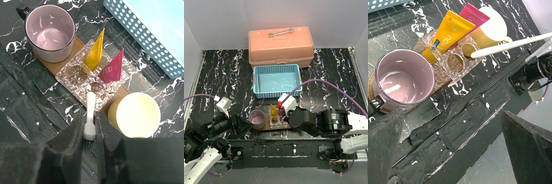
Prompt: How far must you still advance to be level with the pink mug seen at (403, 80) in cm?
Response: about 14.0 cm

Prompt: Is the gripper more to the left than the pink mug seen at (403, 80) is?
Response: nope

